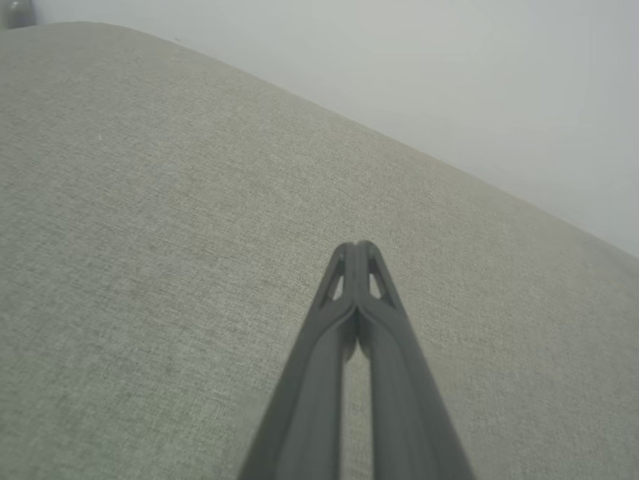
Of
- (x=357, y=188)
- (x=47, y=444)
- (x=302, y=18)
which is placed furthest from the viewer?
(x=302, y=18)

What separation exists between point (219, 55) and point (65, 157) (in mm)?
479

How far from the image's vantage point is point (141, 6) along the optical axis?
0.631 meters

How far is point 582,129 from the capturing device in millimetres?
547

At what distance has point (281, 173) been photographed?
0.304 metres

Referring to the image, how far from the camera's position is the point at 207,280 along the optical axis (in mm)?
214

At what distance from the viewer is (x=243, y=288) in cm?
21.7

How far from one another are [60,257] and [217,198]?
95 millimetres

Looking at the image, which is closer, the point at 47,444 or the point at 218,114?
the point at 47,444

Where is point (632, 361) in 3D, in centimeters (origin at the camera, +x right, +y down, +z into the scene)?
(27.4, 10.9, 26.8)

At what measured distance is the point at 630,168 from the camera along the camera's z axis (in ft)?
1.850

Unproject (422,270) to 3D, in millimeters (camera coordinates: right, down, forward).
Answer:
(81, 24, 268)

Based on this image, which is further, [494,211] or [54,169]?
[494,211]

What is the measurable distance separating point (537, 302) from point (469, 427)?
0.476ft

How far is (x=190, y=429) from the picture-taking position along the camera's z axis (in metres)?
0.167

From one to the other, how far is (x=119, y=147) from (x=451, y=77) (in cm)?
51.0

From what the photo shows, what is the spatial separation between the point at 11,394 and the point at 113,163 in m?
0.151

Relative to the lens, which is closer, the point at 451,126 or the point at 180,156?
the point at 180,156

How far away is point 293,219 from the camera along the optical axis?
268mm

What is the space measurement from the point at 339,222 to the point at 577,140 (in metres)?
0.554

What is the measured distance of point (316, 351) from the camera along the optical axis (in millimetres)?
70

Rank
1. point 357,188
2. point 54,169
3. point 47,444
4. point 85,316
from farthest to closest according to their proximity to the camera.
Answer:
point 357,188
point 54,169
point 85,316
point 47,444

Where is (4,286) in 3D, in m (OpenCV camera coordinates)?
(-0.149, 0.022, 0.185)
